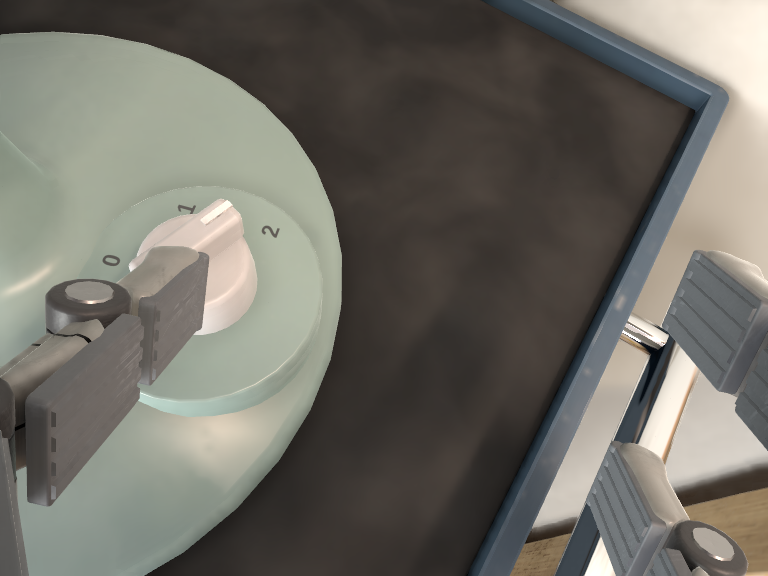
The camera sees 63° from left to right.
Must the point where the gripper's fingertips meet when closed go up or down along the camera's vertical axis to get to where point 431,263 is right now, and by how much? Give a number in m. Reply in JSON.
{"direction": "up", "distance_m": 0.025}

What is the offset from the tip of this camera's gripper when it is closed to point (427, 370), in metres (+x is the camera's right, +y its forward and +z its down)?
(0.006, 0.069, 0.013)

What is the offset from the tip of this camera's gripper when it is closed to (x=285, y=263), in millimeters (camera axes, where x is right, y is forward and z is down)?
(-38, 40, -23)

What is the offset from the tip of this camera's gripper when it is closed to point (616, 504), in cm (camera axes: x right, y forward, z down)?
(4.8, 0.5, 3.7)

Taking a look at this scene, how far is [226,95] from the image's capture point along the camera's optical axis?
0.236 metres

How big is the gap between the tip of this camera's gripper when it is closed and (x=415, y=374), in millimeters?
69

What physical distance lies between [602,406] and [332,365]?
0.427 meters

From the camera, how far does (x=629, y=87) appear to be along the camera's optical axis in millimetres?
287

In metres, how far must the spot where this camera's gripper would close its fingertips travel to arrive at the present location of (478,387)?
0.074

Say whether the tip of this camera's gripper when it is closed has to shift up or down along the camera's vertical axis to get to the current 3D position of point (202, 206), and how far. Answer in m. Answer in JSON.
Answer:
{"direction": "up", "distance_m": 0.041}

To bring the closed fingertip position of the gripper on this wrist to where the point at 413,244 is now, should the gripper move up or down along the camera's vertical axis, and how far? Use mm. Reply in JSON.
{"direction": "up", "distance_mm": 32}

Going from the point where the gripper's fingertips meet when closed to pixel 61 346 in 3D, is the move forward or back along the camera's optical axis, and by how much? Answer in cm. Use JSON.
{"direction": "back", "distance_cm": 4.4}

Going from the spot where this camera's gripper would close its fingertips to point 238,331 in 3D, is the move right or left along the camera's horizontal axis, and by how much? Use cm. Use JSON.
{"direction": "left", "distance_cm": 5.0}

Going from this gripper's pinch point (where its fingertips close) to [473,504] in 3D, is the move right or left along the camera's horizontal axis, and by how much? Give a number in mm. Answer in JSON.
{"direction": "right", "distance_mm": 19}

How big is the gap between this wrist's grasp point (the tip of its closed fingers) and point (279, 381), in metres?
0.052

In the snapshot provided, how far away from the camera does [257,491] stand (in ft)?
0.626

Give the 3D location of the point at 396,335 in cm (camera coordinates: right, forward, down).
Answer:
(0.4, 21.9, 1.7)

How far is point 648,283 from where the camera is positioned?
41.0cm

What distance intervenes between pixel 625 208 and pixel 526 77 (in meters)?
0.077

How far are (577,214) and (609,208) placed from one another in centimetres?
1.5
